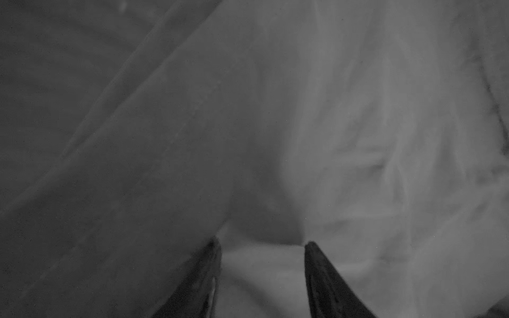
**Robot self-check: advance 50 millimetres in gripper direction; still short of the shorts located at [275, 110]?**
no

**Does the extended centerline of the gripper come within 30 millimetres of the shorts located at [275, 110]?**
no

